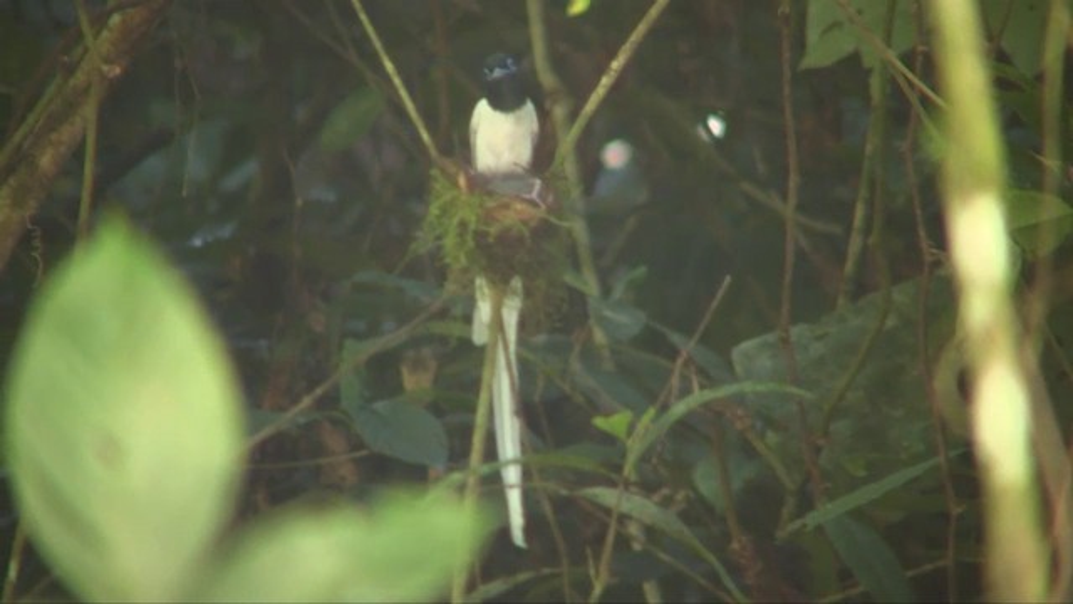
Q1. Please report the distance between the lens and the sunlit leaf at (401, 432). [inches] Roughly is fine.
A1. Approx. 72 in

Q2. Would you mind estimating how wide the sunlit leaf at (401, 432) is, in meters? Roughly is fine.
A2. Approx. 0.04 m

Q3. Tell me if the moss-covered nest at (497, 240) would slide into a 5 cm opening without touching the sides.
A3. No

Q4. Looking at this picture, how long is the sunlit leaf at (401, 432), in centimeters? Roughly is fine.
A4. Approx. 7 cm

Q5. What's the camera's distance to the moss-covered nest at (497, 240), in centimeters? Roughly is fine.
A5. Approx. 206 cm

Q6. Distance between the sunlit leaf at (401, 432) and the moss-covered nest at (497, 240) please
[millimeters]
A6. Approx. 268 mm

